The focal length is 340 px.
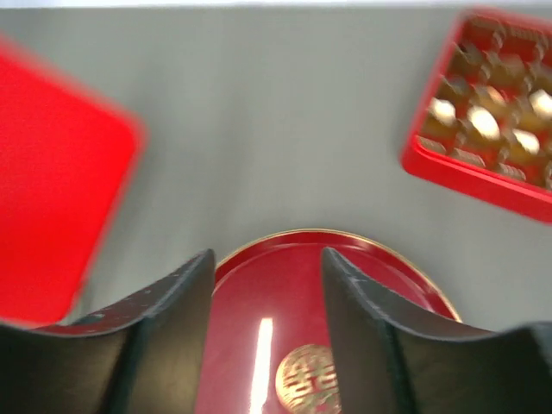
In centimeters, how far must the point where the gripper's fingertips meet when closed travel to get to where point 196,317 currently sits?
4.9

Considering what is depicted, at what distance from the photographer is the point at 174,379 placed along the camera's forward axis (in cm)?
8.5

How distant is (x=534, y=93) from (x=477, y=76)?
0.06 metres

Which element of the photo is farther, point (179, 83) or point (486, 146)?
point (179, 83)

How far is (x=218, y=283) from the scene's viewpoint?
370 millimetres

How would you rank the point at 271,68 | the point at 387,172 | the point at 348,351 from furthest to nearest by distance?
1. the point at 271,68
2. the point at 387,172
3. the point at 348,351

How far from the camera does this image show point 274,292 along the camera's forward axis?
36.5cm

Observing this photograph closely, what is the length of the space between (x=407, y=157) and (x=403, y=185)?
0.114 ft

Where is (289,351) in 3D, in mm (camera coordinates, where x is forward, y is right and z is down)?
(347, 14, 146)

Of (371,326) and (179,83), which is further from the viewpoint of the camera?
(179,83)

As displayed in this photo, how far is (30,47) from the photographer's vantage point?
1.712ft

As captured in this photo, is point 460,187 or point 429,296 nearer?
point 429,296

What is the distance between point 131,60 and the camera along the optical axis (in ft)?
1.60

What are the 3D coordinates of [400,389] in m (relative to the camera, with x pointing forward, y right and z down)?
(0.060, 0.022, 0.032)

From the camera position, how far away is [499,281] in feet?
1.14

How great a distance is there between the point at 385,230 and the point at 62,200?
0.31m

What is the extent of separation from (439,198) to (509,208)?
0.230 feet

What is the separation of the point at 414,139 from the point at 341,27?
0.22 m

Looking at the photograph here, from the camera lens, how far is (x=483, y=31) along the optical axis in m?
0.38

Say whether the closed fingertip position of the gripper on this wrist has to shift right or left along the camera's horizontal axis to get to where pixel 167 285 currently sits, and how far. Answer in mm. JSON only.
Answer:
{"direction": "left", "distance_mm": 28}

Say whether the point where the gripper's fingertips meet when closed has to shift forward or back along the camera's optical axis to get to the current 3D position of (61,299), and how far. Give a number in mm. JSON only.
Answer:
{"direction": "forward", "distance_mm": 87}

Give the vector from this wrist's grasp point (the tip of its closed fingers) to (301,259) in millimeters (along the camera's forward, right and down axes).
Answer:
(220, 32, 34)

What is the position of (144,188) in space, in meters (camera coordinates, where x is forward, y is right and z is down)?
(0.425, -0.166, -0.027)

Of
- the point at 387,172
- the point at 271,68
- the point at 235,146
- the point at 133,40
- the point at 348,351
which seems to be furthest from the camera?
the point at 133,40

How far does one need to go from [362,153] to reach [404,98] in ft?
0.31

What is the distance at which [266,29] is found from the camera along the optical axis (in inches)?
18.76

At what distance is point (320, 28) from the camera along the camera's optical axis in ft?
1.53
